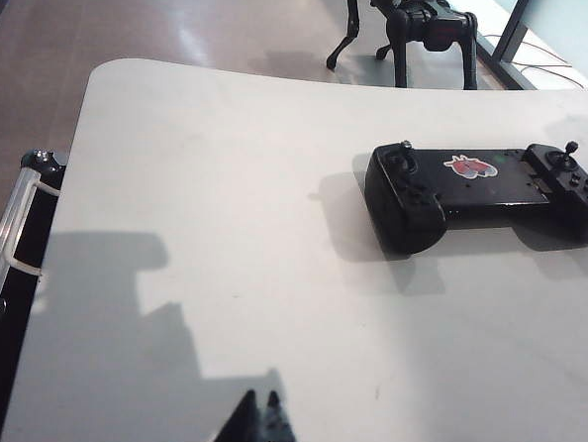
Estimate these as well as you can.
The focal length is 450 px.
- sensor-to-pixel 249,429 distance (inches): 3.4
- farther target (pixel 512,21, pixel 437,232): pixel 512,21
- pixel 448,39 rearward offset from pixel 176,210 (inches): 45.6
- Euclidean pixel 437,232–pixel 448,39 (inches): 54.8
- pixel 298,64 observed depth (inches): 79.8
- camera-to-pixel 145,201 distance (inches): 14.2
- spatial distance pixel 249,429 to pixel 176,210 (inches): 11.4
